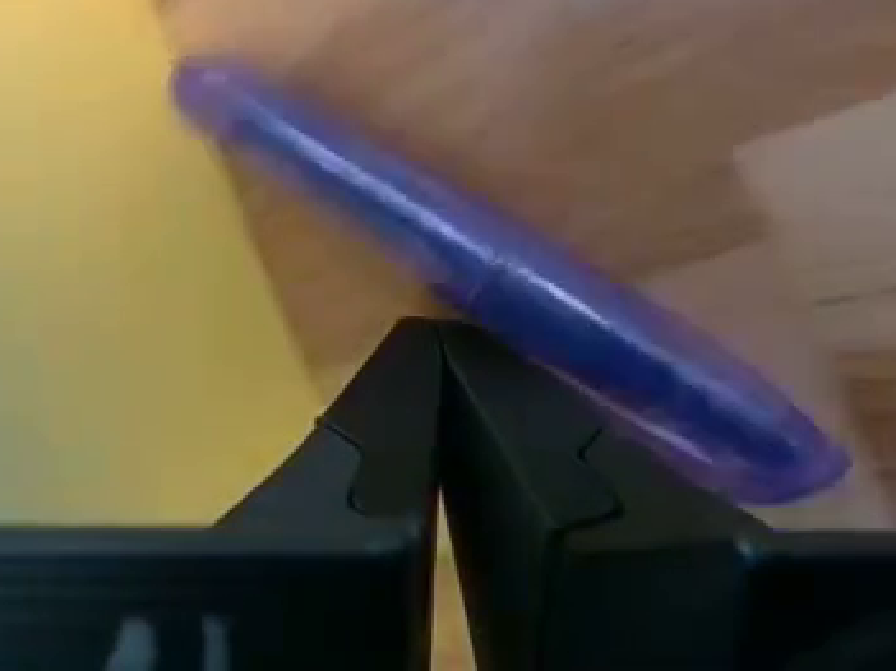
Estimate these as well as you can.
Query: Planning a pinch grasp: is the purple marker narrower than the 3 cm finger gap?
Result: Yes.
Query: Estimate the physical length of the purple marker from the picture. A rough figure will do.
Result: Around 9 cm.
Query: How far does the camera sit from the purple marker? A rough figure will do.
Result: Around 9 cm.
